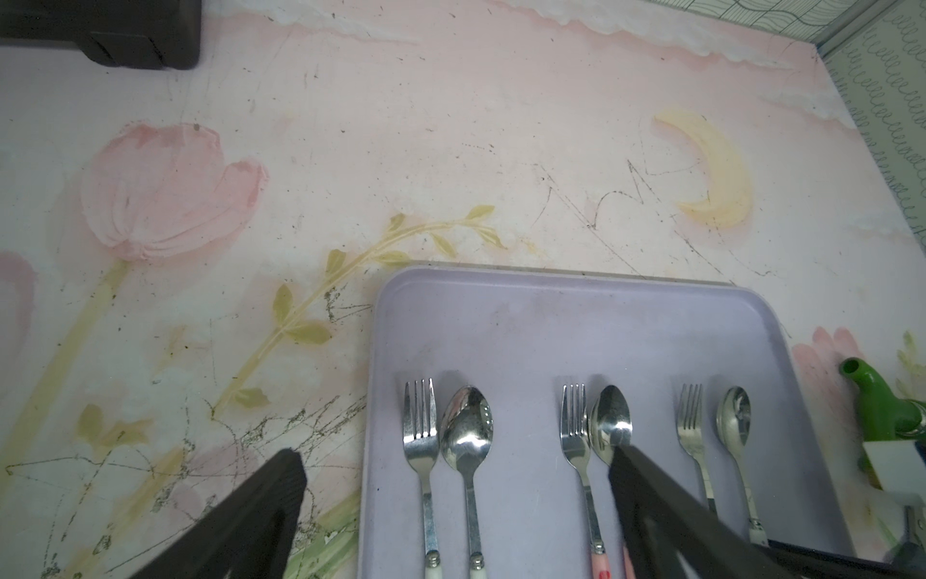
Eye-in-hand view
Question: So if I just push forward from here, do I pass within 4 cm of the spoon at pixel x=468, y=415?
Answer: No

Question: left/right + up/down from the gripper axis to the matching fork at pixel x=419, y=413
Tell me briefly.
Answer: Move 2.7 cm left and 8.8 cm down.

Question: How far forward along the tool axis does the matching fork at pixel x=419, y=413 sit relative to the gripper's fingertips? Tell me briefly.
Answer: 10.0 cm or so.

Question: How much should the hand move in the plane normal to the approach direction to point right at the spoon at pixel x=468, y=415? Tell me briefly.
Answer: Move 0.6 cm right and 8.1 cm down.

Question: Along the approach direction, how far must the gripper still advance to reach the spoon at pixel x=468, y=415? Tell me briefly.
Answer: About 9.2 cm.

